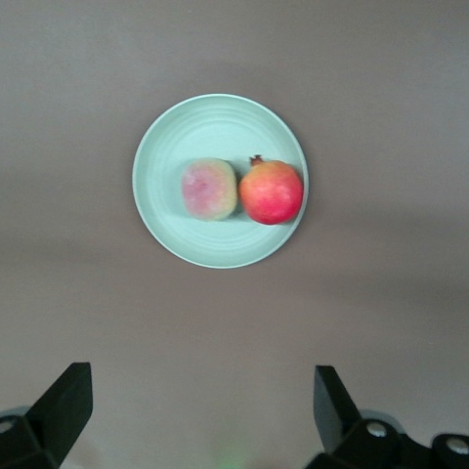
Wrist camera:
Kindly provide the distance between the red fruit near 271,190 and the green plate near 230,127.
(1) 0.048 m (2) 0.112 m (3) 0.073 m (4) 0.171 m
2
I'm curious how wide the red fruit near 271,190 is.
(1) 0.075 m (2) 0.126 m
1
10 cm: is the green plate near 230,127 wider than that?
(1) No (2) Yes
2
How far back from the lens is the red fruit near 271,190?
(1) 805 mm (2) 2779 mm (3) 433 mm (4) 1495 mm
3
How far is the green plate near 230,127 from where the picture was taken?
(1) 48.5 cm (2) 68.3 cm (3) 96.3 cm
1
